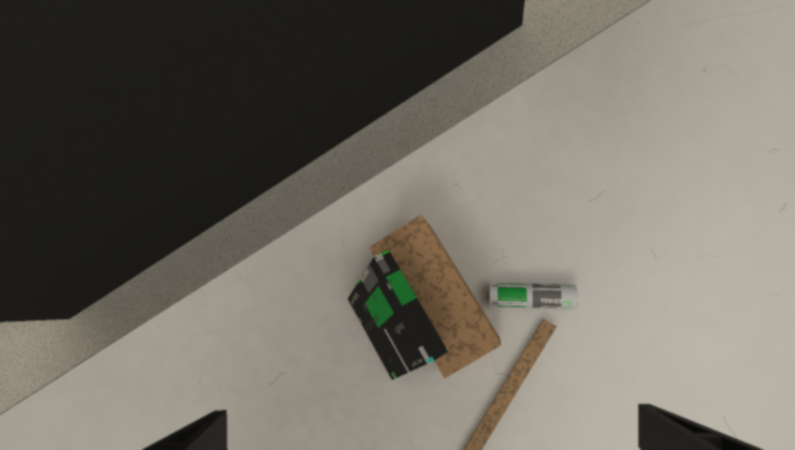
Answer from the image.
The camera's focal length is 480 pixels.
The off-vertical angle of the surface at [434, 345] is 59°.
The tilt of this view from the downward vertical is 14°.
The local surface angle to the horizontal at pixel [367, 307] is 59°.
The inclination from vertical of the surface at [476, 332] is 90°.
